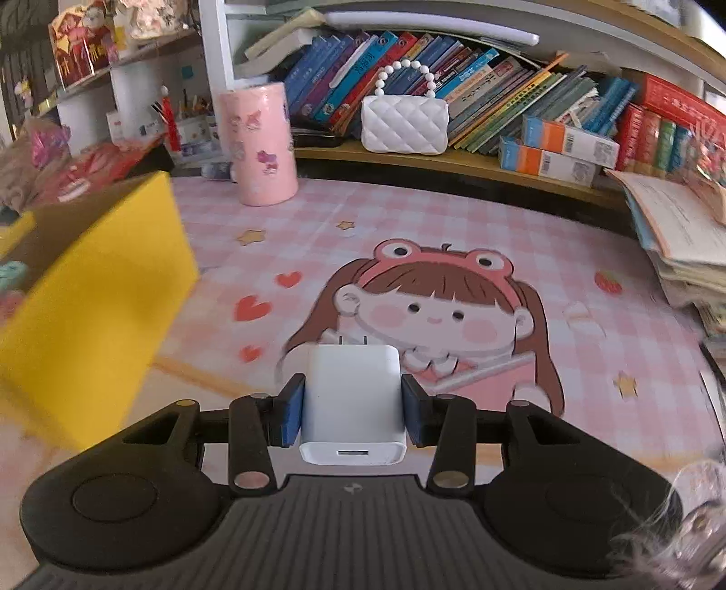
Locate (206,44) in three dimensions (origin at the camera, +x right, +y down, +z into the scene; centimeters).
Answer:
(-23.7, -42.5, 40.3)

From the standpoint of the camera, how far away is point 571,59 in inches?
13.06

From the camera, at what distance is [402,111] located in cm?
42.4

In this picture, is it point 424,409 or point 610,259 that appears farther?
point 610,259

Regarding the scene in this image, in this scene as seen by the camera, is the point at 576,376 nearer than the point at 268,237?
Yes

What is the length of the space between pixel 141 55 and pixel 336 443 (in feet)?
2.939

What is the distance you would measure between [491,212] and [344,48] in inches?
13.90

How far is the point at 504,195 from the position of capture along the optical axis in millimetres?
454

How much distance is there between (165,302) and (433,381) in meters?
0.232

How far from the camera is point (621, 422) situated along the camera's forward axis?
17.7cm

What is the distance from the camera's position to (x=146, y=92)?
669 mm

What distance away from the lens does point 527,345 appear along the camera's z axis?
9.52 inches

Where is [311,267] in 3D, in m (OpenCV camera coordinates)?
(-0.038, -0.034, 0.332)

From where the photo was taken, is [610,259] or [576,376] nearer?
[576,376]

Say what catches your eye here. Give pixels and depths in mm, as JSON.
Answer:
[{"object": "white plastic USB charger plug", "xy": [353, 400], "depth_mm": 122}]

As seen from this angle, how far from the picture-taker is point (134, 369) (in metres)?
0.223

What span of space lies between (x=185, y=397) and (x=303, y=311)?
0.398 ft

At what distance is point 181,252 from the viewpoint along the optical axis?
295 millimetres
